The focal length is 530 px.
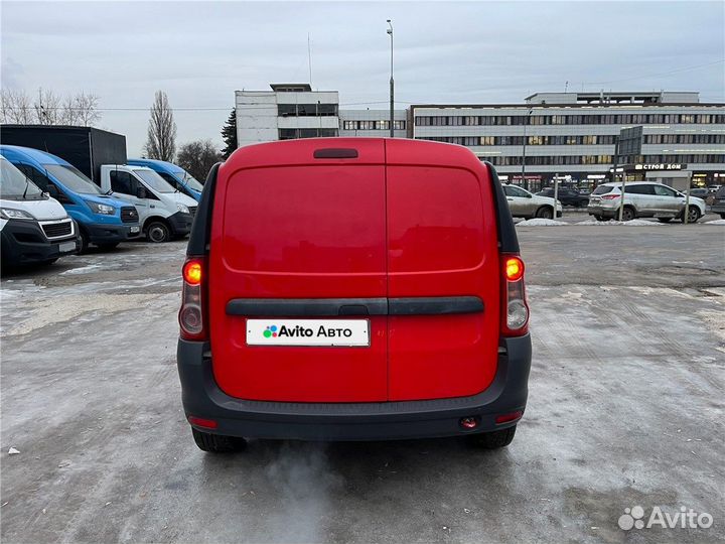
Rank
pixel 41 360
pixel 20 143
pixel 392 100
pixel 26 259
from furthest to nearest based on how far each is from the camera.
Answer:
1. pixel 392 100
2. pixel 20 143
3. pixel 26 259
4. pixel 41 360

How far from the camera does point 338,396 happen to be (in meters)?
2.69

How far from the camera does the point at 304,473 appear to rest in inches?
121

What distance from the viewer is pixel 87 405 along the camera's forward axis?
4043 mm

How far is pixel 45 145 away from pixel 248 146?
15.0 metres

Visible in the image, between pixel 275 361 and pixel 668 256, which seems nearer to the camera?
pixel 275 361

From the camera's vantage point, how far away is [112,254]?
13.5 metres

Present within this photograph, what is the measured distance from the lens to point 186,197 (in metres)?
17.4

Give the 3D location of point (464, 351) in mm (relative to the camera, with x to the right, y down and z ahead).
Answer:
(518, 401, 2707)

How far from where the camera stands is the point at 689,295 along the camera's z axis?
7742 millimetres

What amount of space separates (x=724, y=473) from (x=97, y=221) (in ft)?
43.5

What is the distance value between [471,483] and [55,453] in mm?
2534

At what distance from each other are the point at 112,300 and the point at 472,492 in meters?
6.58

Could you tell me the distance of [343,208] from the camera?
8.63ft

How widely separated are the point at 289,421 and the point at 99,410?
2.06 meters

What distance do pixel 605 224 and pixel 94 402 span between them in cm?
2099

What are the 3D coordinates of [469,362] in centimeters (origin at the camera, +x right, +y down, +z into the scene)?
(55, 46, 272)

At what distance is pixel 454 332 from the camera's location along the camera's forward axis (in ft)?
8.83

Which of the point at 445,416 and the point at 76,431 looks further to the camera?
the point at 76,431

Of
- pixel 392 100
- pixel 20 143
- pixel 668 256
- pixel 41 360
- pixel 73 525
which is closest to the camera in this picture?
pixel 73 525

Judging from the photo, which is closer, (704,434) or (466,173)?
(466,173)

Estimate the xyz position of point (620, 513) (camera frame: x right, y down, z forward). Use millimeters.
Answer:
(1297, 1211, 2680)

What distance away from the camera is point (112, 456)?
3.27m
